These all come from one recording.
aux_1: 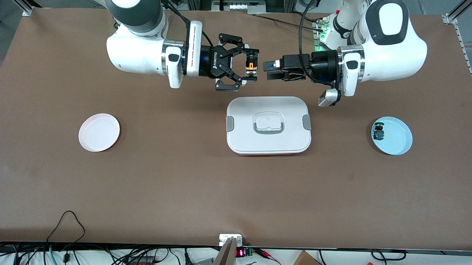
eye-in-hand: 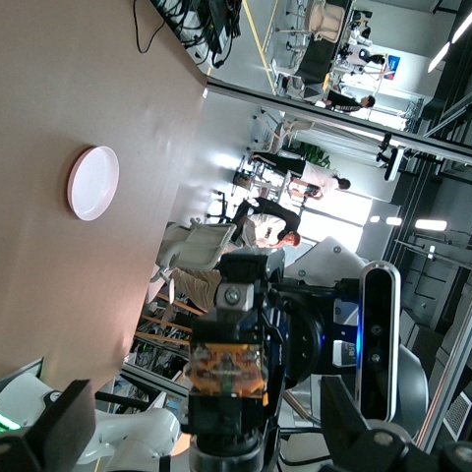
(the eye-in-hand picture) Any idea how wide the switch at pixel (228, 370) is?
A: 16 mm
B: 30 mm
B
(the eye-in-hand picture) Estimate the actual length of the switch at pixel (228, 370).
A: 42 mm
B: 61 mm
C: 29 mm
A
